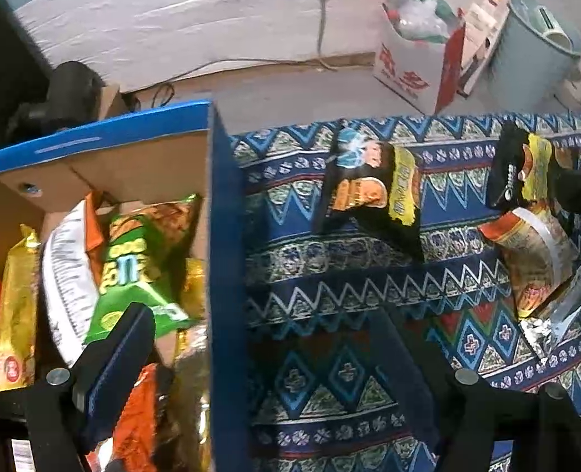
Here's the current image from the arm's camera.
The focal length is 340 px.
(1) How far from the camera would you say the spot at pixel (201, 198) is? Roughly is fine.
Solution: approx. 28 centimeters
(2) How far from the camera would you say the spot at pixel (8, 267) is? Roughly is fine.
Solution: approx. 20 centimeters
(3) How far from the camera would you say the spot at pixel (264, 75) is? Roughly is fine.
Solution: approx. 84 centimeters
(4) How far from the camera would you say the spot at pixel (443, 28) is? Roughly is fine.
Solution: approx. 54 centimeters
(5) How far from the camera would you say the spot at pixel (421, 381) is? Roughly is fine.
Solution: approx. 8 centimeters
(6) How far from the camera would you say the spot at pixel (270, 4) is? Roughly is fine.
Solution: approx. 65 centimeters
